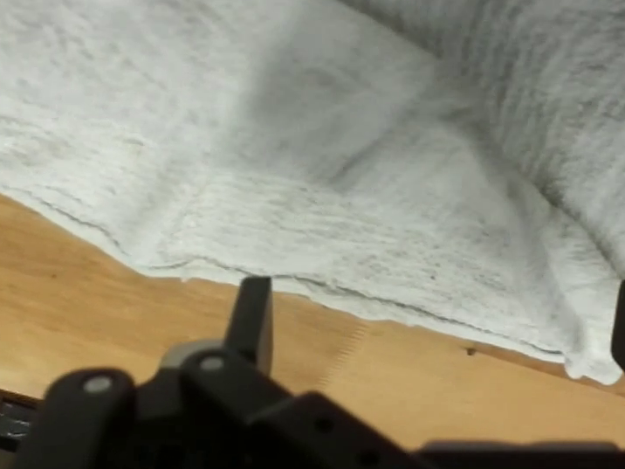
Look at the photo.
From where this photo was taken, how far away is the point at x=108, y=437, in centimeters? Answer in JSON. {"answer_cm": 9.7}
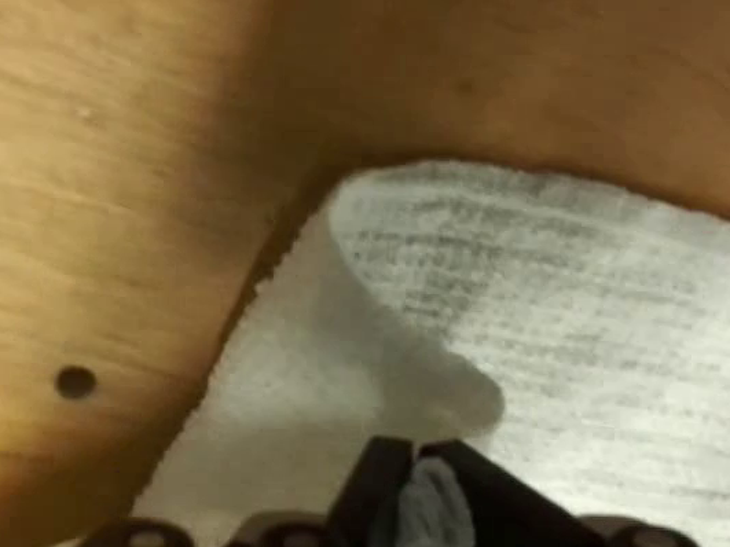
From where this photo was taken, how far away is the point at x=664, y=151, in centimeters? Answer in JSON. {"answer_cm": 21.5}
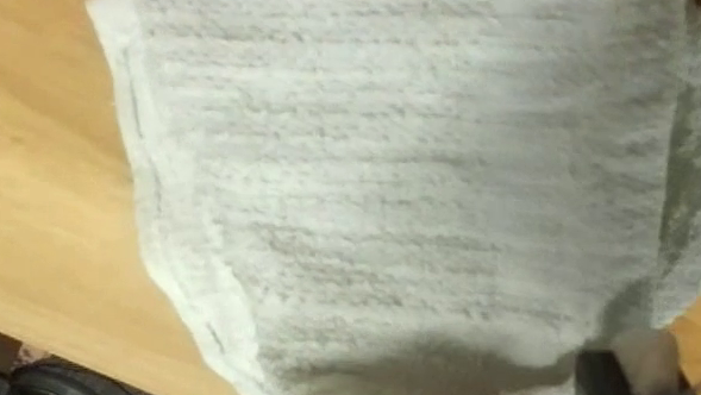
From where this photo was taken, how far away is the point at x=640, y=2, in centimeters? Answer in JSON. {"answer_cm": 15.0}
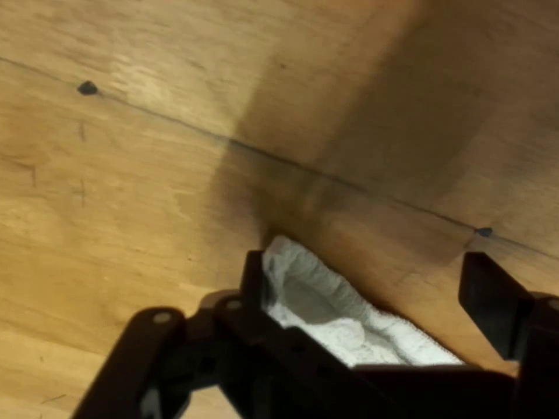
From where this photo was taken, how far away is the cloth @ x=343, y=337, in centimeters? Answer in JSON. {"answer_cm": 18.2}
